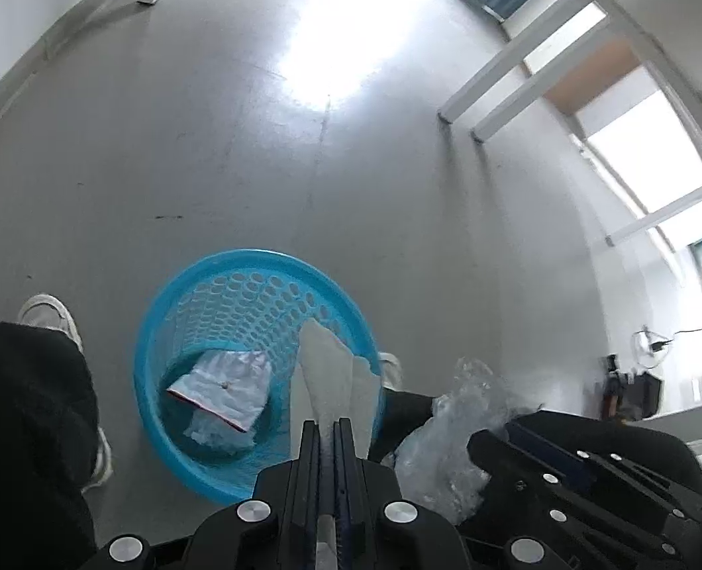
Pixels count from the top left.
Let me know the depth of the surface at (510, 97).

118.9cm.

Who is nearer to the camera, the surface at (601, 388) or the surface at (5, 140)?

The surface at (5, 140).

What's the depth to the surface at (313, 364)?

13.4cm.

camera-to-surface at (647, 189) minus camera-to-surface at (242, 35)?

132.8cm.

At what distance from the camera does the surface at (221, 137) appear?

79.2cm.

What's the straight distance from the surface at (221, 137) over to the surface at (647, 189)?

286.1cm.

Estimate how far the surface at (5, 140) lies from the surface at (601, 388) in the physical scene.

181.0cm.

